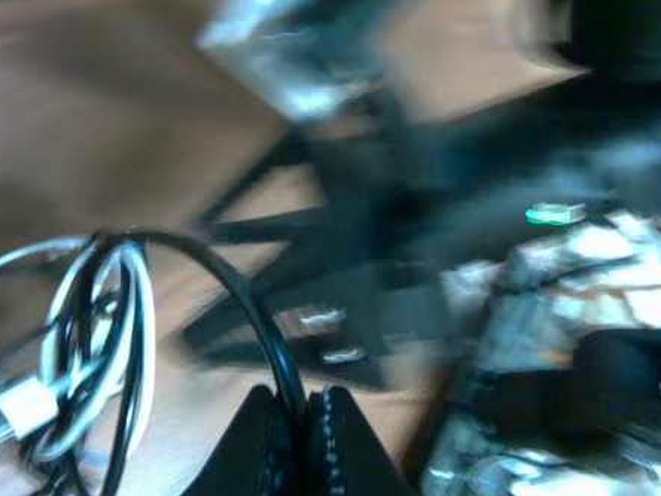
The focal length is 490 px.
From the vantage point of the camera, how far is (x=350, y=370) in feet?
0.548

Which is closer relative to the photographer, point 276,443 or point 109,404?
point 276,443

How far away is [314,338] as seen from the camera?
0.164 metres

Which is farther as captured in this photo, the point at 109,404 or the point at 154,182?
the point at 154,182

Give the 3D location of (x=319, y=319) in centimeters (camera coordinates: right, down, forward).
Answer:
(-0.4, 2.3, 15.7)

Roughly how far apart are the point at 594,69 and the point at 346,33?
7.5cm

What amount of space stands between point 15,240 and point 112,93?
0.116m

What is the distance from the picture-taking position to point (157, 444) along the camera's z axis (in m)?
0.262

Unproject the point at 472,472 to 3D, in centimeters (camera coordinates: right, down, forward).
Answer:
(10.9, 17.4, 38.2)

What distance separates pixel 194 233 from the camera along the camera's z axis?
0.311 meters

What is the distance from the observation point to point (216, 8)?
0.382 meters

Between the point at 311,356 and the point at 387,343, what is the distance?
0.028 meters

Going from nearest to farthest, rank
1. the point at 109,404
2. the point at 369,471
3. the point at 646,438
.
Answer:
the point at 369,471 < the point at 109,404 < the point at 646,438

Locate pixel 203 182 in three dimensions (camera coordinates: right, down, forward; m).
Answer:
(-0.088, -0.045, 0.328)

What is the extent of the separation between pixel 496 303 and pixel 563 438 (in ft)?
0.537

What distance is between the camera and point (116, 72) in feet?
1.008

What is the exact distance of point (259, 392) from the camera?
8.7 cm

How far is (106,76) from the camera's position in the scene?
30.2 centimetres

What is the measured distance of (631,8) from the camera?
5.11 inches

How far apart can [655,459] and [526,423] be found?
76 mm

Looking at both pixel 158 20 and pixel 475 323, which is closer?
pixel 158 20

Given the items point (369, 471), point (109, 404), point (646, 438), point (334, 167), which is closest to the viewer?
point (369, 471)

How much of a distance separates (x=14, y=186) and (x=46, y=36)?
103mm
